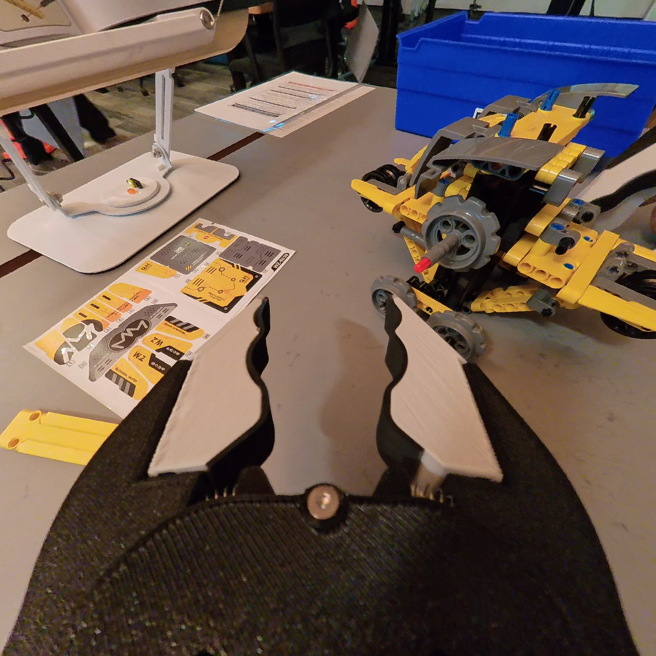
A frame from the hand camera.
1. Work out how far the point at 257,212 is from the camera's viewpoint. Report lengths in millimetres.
About 312 millimetres
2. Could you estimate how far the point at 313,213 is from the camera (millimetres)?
About 310 millimetres
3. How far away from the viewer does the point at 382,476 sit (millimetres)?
About 155 millimetres
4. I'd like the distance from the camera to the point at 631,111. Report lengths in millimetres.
About 275 millimetres
